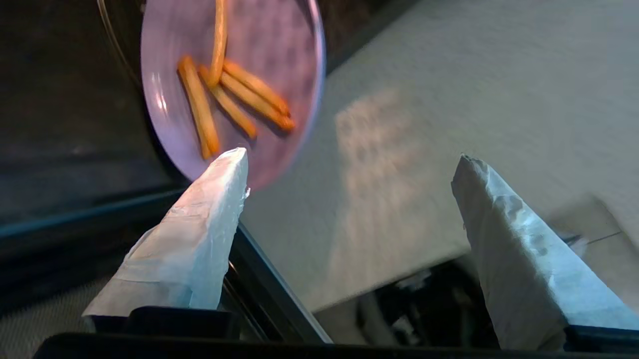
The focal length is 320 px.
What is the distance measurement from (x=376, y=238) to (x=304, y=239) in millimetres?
81

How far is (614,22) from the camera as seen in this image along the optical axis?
7.61 inches

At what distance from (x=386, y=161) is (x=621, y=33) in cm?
17.6

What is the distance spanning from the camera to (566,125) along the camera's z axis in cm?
21.8

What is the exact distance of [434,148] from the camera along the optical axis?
273 millimetres

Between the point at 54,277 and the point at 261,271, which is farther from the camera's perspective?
the point at 261,271

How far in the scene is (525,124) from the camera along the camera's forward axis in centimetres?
23.4

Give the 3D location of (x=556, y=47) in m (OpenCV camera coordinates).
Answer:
(0.157, -0.089, 0.211)

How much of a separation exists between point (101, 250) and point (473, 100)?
1.145ft

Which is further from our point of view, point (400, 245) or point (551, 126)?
point (400, 245)

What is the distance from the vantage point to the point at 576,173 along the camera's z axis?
0.718 feet

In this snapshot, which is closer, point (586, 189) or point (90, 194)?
point (586, 189)

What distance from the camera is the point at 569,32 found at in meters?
0.205

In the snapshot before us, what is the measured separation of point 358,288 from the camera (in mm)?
330

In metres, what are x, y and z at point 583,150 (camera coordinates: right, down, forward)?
(0.178, -0.021, 0.215)

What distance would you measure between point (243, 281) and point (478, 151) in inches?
10.37

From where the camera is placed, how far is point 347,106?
304mm

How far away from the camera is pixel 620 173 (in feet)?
0.673

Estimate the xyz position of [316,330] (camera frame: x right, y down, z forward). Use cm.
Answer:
(-0.5, 15.7, 33.7)

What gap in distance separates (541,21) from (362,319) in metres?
0.299

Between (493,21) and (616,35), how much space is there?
0.070 metres
